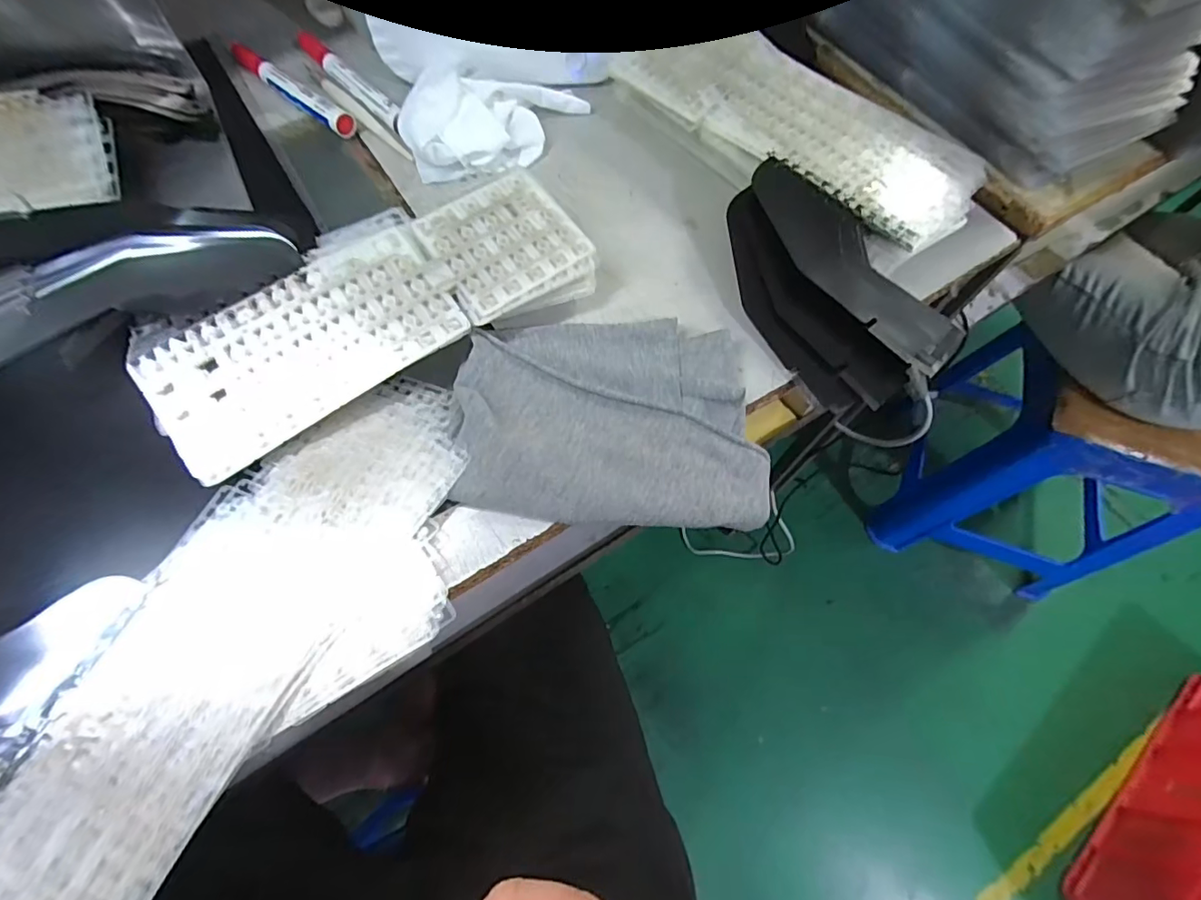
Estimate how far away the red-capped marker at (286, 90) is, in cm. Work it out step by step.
Edges: (229, 46), (357, 133)
True size parallel to the image plane ≈ 12.0 cm
Size in the image = √((357 - 229)² + (133 - 46)²) = 155 px
Focal length ≈ 520 px
Depth = focal length · true size / size in the image = 520 · 12.0 / 155 = 40.3 cm
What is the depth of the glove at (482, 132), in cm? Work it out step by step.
Edges: (417, 81), (589, 113)
True size parallel to the image plane ≈ 12.6 cm
Size in the image = √((589 - 417)² + (113 - 81)²) = 175 px
Depth = focal length · true size / size in the image = 520 · 12.6 / 175 = 37.4 cm
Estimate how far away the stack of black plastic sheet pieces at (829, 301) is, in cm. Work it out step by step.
Edges: (753, 175), (936, 372)
True size parallel to the image plane ≈ 16.0 cm
Size in the image = √((936 - 753)² + (372 - 175)²) = 269 px
Depth = focal length · true size / size in the image = 520 · 16.0 / 269 = 30.9 cm
